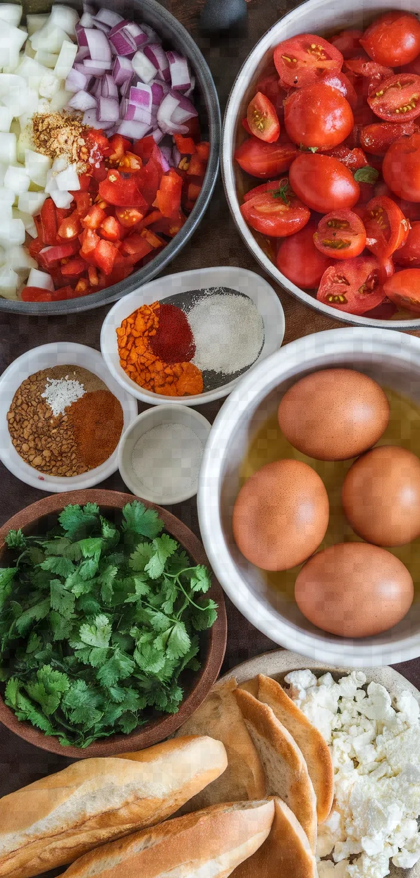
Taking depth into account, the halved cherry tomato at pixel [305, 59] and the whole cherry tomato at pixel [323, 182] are 6 centimeters apart.
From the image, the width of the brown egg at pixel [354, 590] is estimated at 4 centimeters.
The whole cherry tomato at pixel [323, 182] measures 3 centimeters across.
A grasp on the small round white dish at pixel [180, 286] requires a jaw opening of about 7 centimeters.
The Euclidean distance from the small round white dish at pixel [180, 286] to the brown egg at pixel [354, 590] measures 20 centimeters.
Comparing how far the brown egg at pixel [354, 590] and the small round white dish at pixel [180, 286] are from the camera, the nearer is the brown egg.
